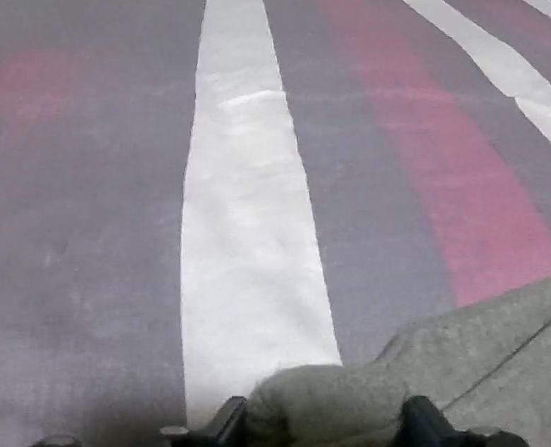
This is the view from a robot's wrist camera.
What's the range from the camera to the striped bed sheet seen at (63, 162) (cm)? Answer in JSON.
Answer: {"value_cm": 22.2}
